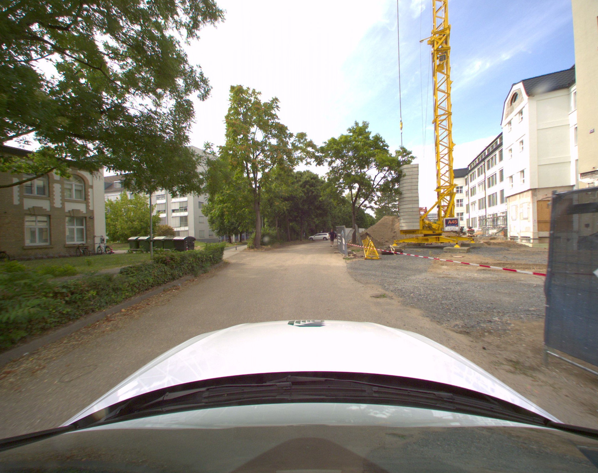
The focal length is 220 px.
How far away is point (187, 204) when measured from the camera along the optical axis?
47.0 m

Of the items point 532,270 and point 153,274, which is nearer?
point 532,270

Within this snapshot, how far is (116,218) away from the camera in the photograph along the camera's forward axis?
33724mm

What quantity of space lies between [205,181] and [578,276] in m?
10.9

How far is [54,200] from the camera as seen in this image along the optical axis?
688 inches

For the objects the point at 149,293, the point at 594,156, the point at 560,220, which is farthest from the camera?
the point at 594,156

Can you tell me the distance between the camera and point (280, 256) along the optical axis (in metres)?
14.8

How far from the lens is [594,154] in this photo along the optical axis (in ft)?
54.1

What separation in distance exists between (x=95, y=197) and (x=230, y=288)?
70.9 ft

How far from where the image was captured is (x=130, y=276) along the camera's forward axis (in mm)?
5090

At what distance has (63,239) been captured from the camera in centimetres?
1789

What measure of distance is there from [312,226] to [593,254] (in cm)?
4878

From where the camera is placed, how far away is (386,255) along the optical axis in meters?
14.7

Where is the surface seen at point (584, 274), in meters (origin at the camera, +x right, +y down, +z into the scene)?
(2.88, 0.40, 2.29)

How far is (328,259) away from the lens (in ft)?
42.7

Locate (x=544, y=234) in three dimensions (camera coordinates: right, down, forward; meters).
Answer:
(2.85, 0.00, 2.64)

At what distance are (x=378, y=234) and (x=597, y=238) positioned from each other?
2903cm

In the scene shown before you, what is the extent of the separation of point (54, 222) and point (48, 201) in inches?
65.2

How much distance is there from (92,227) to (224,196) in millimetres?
12022

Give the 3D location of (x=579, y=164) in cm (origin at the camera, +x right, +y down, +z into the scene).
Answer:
(2136, -541, 1729)

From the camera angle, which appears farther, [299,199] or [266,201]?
[299,199]

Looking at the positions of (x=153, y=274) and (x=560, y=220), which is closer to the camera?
(x=560, y=220)

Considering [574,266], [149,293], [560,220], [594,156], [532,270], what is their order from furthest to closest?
[594,156] → [149,293] → [532,270] → [560,220] → [574,266]
